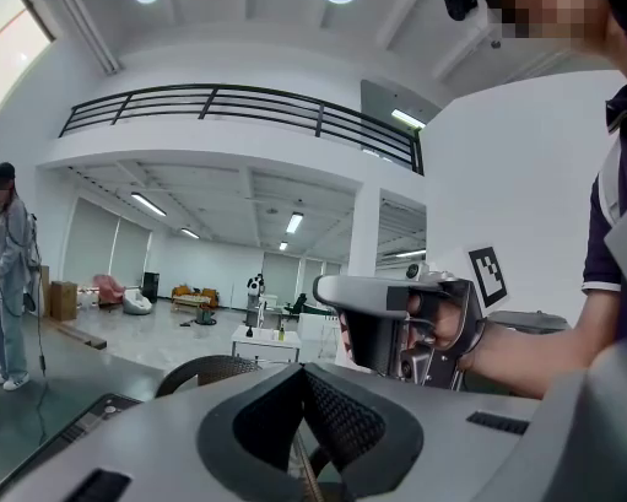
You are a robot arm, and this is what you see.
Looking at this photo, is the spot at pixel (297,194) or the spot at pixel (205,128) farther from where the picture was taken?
Probably the spot at pixel (297,194).
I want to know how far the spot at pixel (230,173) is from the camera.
Looks like 2.4 meters.
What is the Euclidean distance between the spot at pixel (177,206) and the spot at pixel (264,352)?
approx 3.7 meters
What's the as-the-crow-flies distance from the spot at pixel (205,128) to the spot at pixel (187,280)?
Around 4.5 meters.
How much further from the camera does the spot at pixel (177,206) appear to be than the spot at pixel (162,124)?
Roughly 2.0 meters farther from the camera.
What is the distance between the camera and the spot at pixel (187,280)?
Roughly 4.7 meters.
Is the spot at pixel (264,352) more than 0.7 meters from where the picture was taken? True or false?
true
